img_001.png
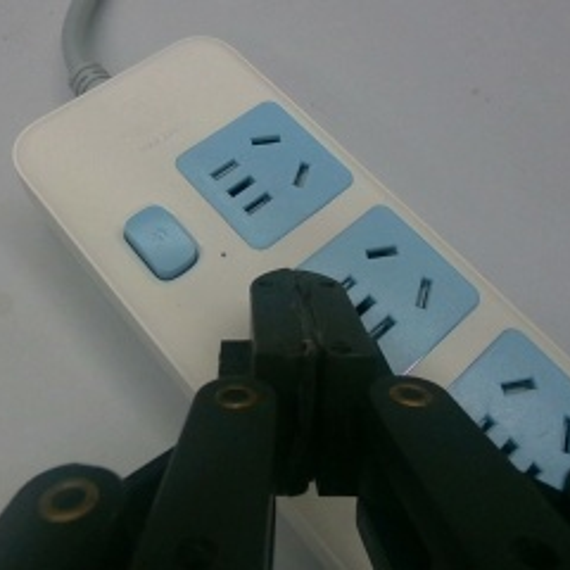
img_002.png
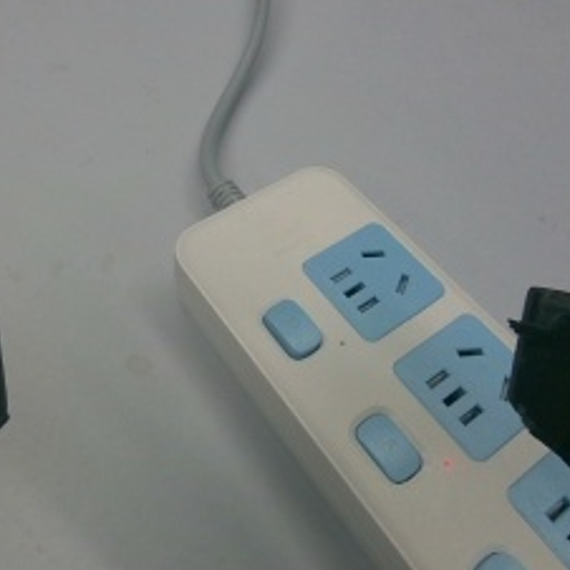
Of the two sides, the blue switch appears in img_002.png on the right.
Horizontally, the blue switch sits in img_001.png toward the left.
